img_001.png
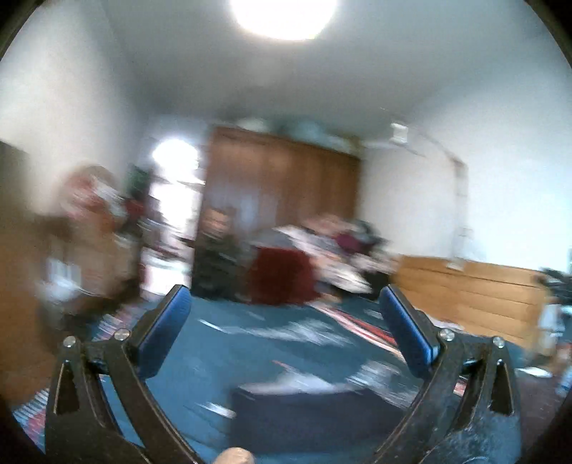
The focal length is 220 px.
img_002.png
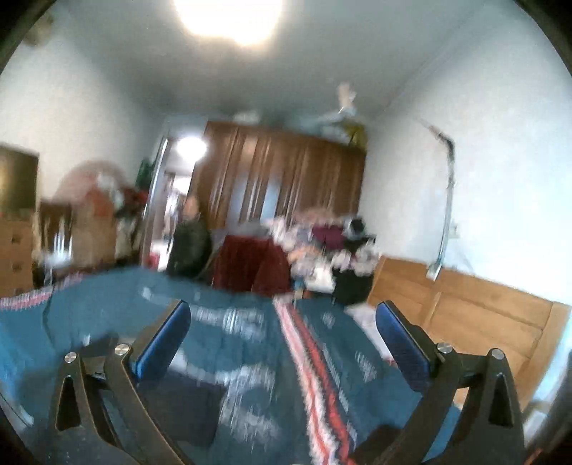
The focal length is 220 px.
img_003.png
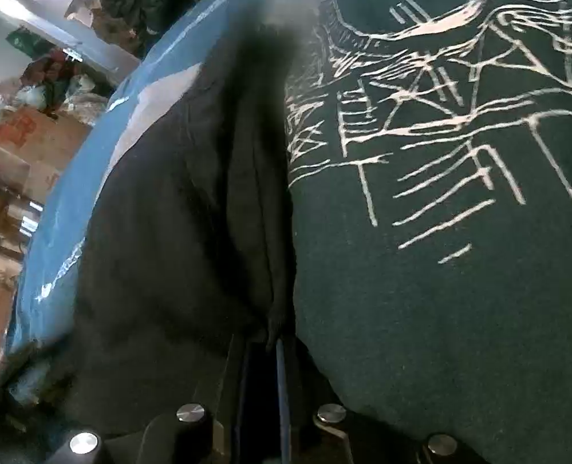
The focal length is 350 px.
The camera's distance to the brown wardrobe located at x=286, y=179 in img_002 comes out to 2.30 meters.
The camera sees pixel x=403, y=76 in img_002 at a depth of 1.28 meters.
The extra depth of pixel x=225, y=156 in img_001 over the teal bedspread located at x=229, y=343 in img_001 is 1.36 meters.
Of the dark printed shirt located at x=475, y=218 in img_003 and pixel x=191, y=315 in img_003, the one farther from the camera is pixel x=191, y=315 in img_003.
